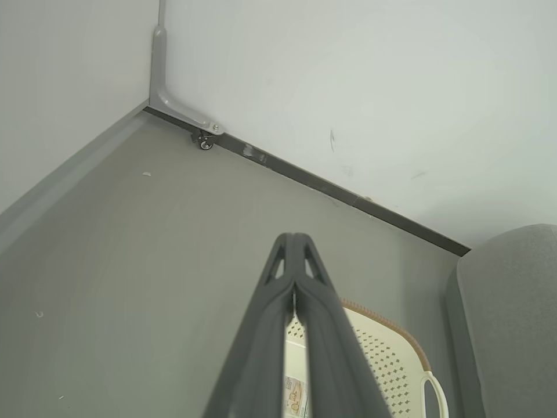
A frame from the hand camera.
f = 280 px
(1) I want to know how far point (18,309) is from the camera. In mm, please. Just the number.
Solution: 456
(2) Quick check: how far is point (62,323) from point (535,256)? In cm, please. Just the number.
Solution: 89.5
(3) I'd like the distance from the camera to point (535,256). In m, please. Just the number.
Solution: 0.529
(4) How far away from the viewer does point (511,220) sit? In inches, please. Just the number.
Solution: 31.9
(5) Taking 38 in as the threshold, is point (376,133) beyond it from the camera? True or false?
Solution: False.
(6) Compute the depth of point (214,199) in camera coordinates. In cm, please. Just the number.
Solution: 75.4
